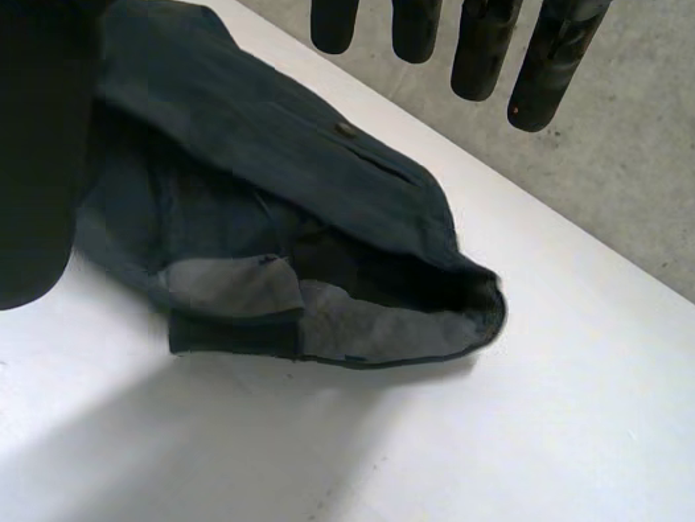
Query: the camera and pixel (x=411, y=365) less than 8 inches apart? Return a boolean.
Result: false
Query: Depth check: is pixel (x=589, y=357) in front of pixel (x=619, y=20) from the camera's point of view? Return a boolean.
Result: true
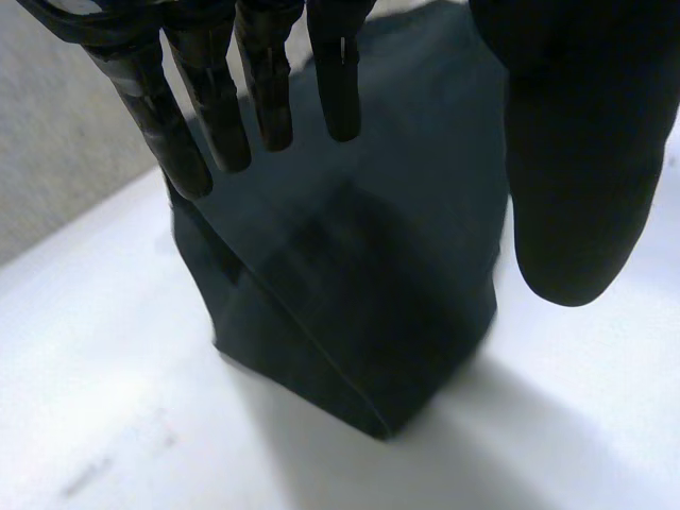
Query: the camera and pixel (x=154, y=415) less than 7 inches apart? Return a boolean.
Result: false
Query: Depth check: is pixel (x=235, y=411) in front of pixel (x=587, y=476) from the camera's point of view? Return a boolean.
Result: false
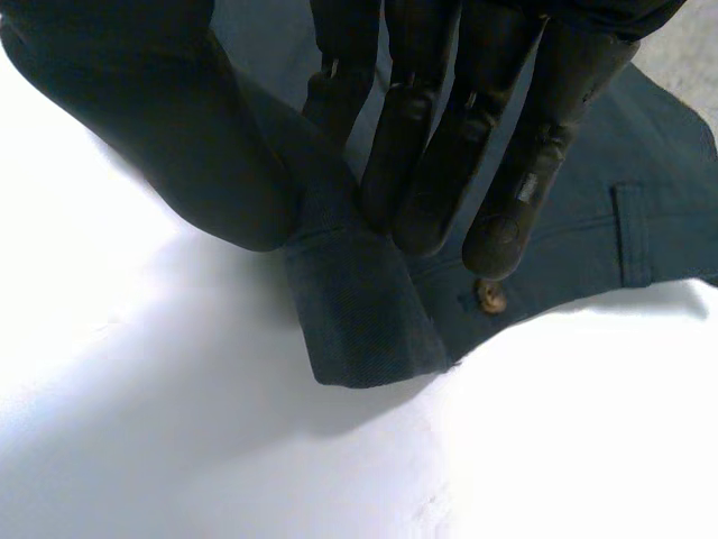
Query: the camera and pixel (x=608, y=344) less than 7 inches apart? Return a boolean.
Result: false
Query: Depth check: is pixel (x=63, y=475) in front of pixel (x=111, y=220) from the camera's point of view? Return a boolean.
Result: true
